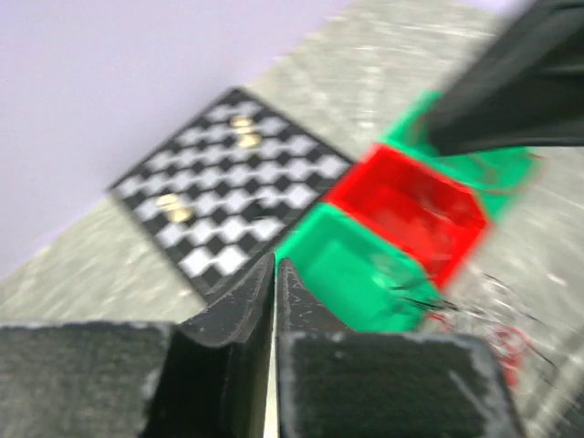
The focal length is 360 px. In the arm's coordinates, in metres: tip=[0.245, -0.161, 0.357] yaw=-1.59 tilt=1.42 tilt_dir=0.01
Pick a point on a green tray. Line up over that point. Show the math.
Green tray: at (348, 266)
Spot straight below the gripper: (337, 375)
Offset right in the image ≈ 0.022 m
Offset up in the image ≈ 0.141 m
Image right, in the arm's axes = (cos(yaw), sin(yaw)) = (cos(-1.59), sin(-1.59)) = (-0.019, -1.000)
Image up, in the arm's axes = (-sin(yaw), cos(yaw)) = (1.000, -0.019)
Move = offset right · image right + offset up · image up = 0.022 · (-0.019, -1.000) + 0.141 · (1.000, -0.019) = (0.141, -0.025) m
New position = tip + move = (0.245, -0.161) + (0.141, -0.025) = (0.386, -0.186) m
Length of the move = √(0.141² + (-0.025)²) = 0.143 m
Already lined up (within 0.02 m)? 0.143 ≥ 0.02, so no
